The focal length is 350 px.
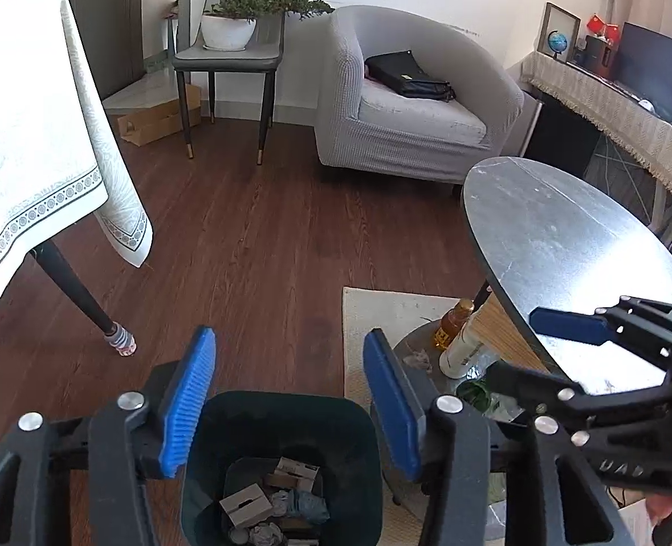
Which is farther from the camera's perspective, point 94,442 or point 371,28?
point 371,28

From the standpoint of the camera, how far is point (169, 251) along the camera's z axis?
92.1cm

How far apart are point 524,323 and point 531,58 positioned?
71.75 inches

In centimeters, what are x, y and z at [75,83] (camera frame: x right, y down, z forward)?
(-30.1, -22.2, 28.2)

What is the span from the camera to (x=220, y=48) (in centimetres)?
109.8

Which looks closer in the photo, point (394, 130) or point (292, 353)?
point (292, 353)

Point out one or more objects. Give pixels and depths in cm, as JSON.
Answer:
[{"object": "dark teal bin", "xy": [283, 400], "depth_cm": 42.1}, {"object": "grey armchair", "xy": [403, 124], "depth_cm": 106.4}, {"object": "beige rug", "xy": [375, 317], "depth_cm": 89.1}, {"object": "pale blue packet", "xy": [309, 505], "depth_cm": 51.0}, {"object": "plant", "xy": [229, 31], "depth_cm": 103.9}, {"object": "round grey table", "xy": [562, 239], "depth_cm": 33.6}]

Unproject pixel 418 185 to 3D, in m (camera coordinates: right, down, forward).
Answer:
(0.353, -0.361, 1.422)

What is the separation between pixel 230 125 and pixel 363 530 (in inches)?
67.30

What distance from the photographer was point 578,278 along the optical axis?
29.1 cm

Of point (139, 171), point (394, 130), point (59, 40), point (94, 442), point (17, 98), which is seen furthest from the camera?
point (139, 171)

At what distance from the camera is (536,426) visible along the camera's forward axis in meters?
0.08

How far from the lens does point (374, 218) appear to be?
119.7 centimetres

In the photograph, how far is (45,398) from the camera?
534 mm

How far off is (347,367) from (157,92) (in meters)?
2.15

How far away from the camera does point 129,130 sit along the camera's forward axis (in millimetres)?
1375

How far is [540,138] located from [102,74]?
2637 millimetres

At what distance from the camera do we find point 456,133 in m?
1.10
